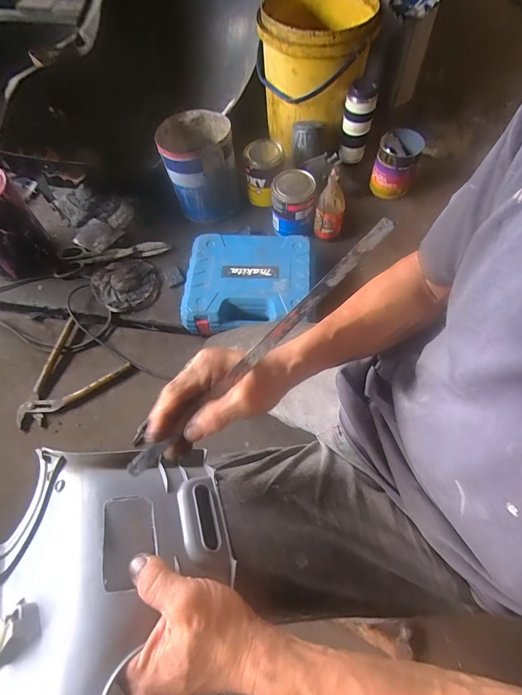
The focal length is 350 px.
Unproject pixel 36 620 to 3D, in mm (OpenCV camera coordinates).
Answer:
(-152, 185, 236)

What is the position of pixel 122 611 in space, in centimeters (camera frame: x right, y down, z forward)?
(-9.5, 18.0, 23.9)

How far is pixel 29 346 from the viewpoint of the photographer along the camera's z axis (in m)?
0.775

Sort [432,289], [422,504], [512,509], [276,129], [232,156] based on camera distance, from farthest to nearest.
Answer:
[276,129]
[232,156]
[432,289]
[422,504]
[512,509]

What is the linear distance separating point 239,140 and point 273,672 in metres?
1.068

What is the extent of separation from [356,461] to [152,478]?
0.216 m

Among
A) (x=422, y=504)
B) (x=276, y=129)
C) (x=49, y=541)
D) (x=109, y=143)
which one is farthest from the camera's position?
(x=109, y=143)

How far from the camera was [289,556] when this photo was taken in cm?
30.7

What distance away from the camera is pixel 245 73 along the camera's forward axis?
3.116ft

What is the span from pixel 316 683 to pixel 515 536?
0.516 ft

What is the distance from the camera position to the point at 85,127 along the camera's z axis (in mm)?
1062

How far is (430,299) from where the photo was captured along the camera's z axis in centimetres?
38.7

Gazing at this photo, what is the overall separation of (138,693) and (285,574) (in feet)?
0.429

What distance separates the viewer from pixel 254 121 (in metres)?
0.959

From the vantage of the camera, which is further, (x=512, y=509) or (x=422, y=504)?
(x=422, y=504)

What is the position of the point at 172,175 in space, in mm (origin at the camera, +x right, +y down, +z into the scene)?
(-207, -400, 812)

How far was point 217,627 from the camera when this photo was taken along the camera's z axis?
0.766 ft

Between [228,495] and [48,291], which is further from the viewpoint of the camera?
[48,291]

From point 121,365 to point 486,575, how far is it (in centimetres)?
67.7

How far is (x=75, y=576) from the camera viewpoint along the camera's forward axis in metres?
0.253

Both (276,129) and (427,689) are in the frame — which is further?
(276,129)

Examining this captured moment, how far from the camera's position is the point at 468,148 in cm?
92.0

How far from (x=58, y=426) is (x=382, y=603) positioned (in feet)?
2.117
